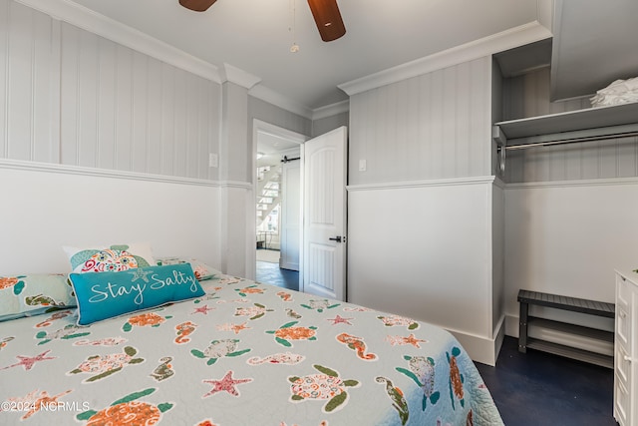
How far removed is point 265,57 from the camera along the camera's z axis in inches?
94.2

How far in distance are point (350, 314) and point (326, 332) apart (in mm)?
231

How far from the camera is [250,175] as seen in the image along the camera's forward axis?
2.88 m

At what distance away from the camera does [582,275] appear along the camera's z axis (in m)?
2.27

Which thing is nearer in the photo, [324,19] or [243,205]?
[324,19]

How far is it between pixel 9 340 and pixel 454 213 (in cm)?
259

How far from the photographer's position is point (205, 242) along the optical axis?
2.52 m

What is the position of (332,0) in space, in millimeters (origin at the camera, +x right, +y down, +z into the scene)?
(64, -1009, 1348)

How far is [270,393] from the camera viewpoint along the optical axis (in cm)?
75

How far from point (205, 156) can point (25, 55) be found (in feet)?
3.94

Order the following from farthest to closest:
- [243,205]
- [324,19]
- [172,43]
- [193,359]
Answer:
[243,205] → [172,43] → [324,19] → [193,359]

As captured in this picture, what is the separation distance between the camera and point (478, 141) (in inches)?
85.9

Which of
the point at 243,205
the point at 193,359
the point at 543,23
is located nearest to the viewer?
the point at 193,359

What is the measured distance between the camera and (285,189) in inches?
229

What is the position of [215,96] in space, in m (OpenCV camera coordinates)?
(-0.95, -1.08, 2.62)

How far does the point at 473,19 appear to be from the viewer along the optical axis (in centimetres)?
188

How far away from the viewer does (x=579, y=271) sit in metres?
2.28

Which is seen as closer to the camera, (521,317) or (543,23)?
(543,23)

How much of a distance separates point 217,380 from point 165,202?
1.80 metres

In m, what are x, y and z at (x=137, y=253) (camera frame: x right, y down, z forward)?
(-1.05, 0.24, 1.64)

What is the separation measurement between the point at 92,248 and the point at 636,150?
362 cm

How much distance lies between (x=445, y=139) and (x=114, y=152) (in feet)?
8.23
